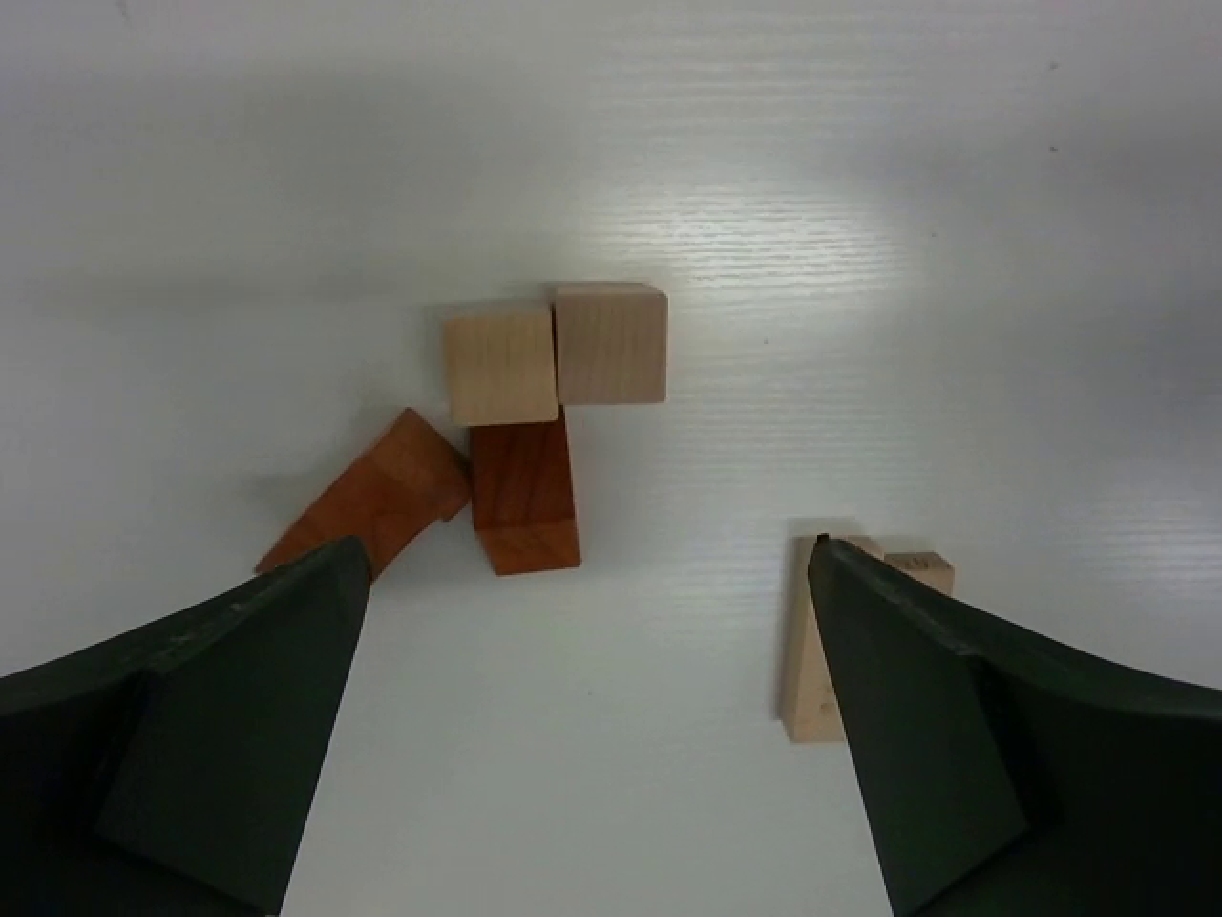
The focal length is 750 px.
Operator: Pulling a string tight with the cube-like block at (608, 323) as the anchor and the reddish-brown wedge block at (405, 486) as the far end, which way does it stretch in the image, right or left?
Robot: left
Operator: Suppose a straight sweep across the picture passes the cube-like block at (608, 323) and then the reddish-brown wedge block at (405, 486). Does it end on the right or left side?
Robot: left
